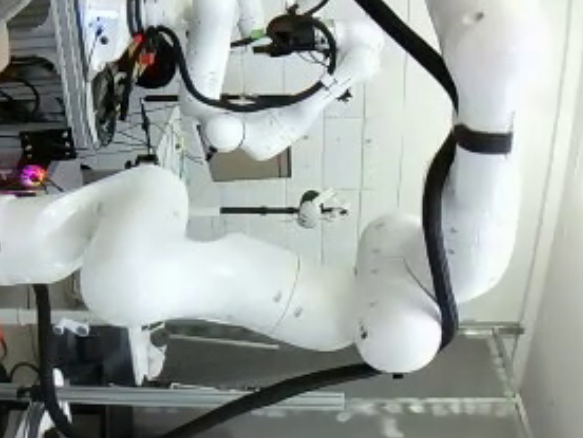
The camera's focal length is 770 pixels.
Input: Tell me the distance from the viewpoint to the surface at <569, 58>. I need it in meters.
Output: Somewhere near 3.376 m.
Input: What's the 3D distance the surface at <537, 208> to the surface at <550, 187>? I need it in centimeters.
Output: Just about 12.9 cm.
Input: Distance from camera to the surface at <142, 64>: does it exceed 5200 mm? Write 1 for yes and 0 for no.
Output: 0
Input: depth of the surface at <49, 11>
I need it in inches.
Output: Around 71.4 in.
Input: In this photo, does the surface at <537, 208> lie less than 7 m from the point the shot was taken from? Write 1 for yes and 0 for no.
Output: 1
